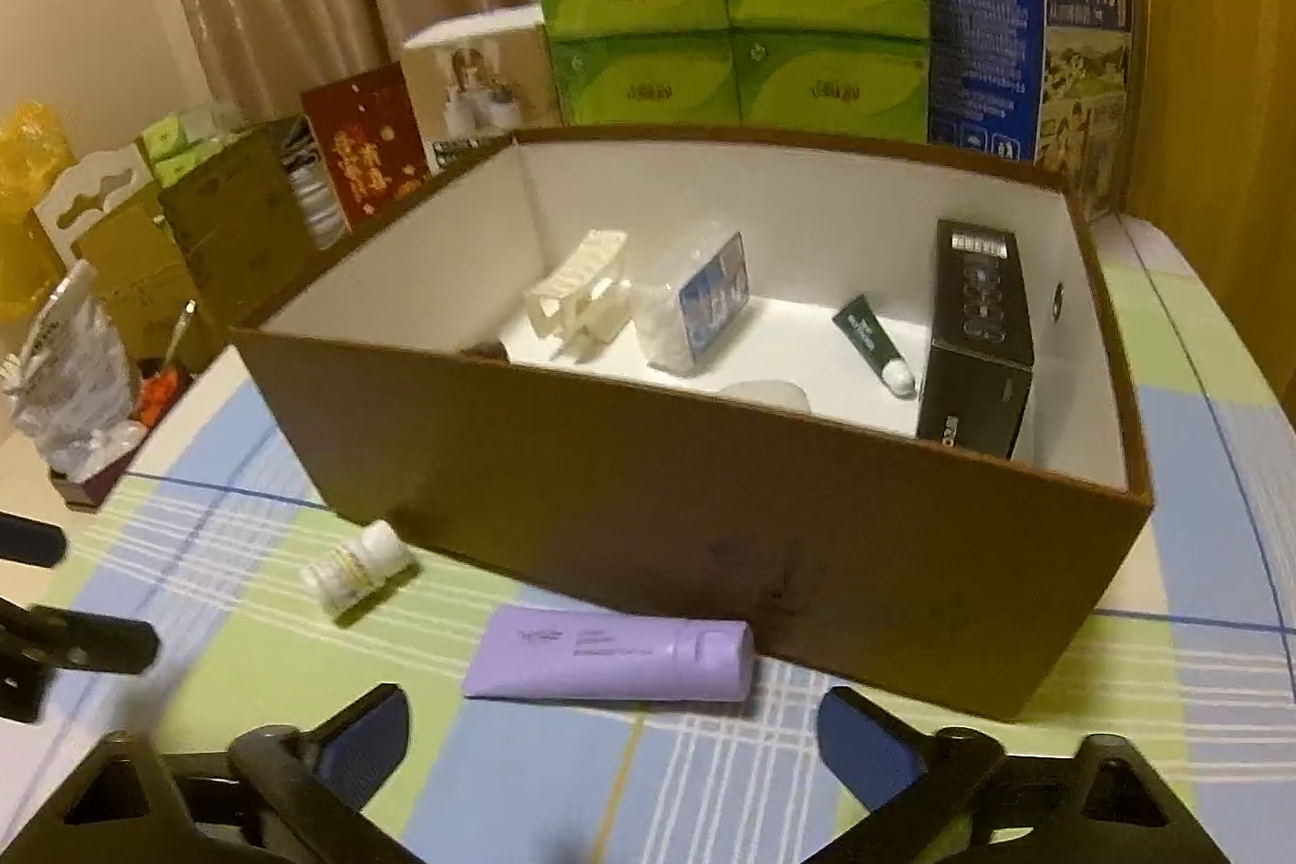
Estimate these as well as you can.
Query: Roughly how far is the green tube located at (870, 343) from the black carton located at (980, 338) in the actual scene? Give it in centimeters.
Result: 11.6
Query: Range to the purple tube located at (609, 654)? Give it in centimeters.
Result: 24.2
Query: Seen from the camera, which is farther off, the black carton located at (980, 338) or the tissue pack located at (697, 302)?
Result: tissue pack
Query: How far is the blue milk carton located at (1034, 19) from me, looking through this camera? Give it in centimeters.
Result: 27.0
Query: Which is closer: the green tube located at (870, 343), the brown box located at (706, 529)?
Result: brown box
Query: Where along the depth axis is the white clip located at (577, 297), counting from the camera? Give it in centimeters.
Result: 36.9
